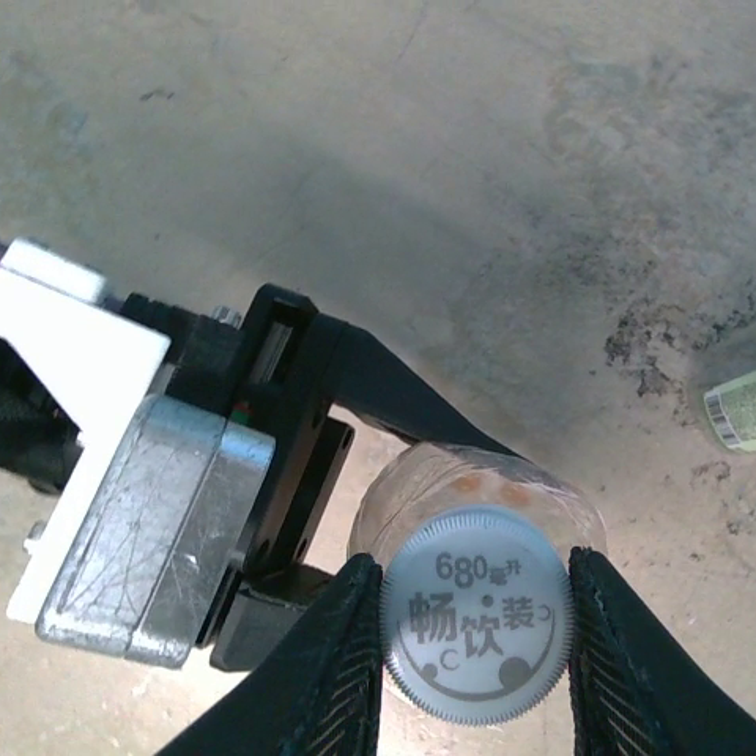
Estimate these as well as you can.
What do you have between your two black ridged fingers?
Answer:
My fingers are on the white ridged cap of a clear bottle.
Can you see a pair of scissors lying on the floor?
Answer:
No, there are no scissors on the floor.
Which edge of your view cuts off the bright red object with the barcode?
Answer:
The right edge, but it's light green, not red.
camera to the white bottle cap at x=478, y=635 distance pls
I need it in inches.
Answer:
3.5
